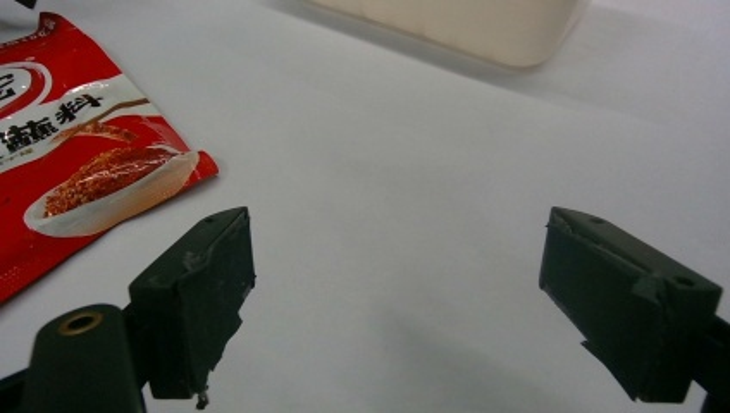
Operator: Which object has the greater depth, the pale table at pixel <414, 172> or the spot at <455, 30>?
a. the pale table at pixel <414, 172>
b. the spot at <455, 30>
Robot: b. the spot at <455, 30>
